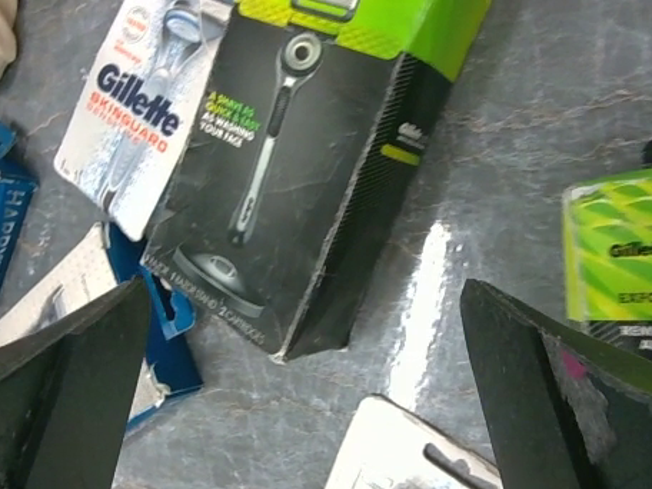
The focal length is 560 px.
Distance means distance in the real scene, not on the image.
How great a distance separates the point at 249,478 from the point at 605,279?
22.2 centimetres

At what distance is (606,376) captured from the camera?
0.09 m

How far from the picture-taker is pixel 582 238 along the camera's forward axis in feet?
0.58

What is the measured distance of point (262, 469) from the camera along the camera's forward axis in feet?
1.01

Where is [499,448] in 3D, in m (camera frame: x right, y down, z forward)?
(0.038, 0.045, 0.126)

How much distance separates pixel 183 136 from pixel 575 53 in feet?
0.66

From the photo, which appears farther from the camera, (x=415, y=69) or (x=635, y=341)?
(x=415, y=69)

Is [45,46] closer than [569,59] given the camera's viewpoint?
No

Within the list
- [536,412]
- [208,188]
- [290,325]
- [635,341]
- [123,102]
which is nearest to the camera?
[536,412]

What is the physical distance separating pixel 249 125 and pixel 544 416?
7.37 inches

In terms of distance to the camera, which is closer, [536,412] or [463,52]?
[536,412]

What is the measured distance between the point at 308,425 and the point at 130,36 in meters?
0.25

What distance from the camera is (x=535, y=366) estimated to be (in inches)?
4.10

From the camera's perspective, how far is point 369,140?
218 mm

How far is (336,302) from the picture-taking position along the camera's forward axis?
0.811 ft

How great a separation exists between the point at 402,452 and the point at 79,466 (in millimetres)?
185

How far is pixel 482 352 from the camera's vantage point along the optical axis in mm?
135

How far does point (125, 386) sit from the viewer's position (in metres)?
0.13

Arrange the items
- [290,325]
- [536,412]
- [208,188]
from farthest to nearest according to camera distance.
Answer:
[208,188] → [290,325] → [536,412]

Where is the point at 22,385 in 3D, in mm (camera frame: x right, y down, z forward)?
(-47, 22, 85)

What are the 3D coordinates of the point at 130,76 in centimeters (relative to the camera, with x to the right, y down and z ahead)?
(-12.1, -10.4, 33.7)

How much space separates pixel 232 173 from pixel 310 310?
74 millimetres

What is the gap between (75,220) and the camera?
0.40 meters
